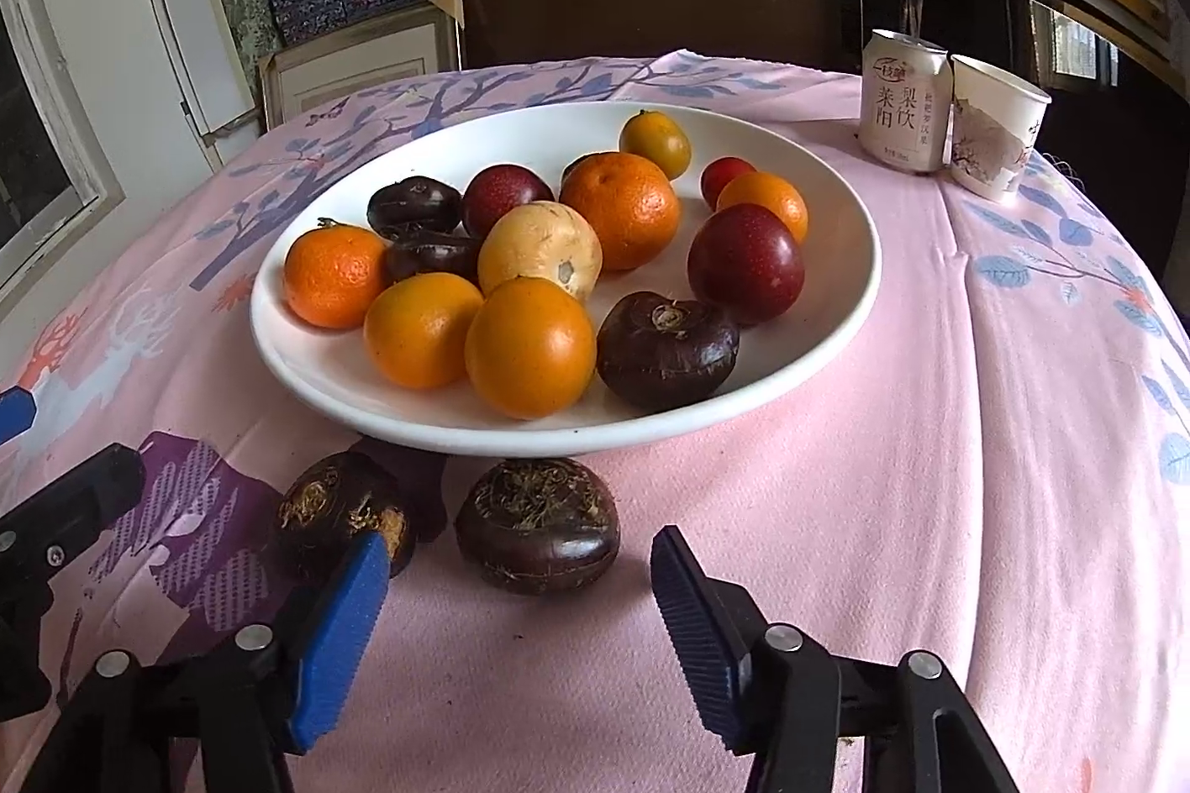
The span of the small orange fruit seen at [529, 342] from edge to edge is 0.035m.
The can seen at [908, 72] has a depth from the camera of 0.196m.
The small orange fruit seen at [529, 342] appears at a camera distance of 0.131m.
